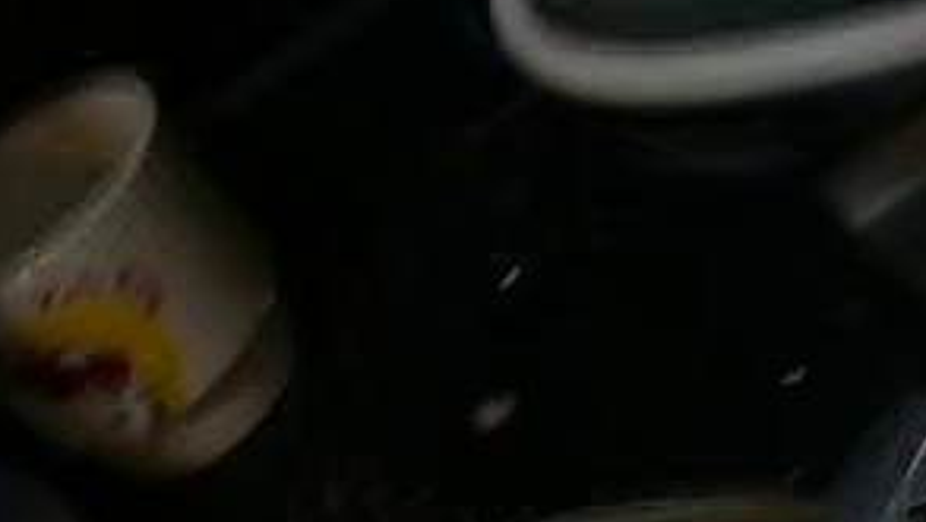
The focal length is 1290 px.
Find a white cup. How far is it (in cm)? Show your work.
Location: (74, 264)
Endpoints: (6, 396), (212, 190)
Size in pixels = sqrt((212 - 6)^2 + (396 - 190)^2) = 291 px
Actual size: about 7.9 cm
Distance from the camera = focal length * actual size / size in pixels = 1290 * 7.9 / 291 = 35.0 cm
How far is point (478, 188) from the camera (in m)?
0.42
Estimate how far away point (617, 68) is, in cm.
31.9
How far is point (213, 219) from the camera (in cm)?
36.2
